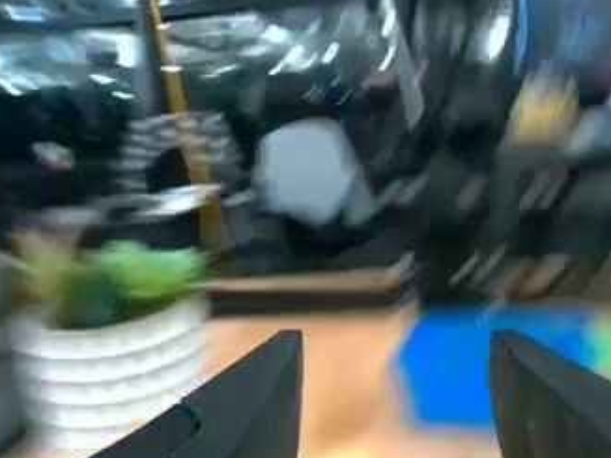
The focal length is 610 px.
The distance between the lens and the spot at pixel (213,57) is 316 centimetres.
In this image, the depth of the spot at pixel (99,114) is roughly 321 centimetres.
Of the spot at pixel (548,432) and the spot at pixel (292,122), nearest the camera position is the spot at pixel (548,432).
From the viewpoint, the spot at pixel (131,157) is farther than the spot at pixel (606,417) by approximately 316 centimetres.
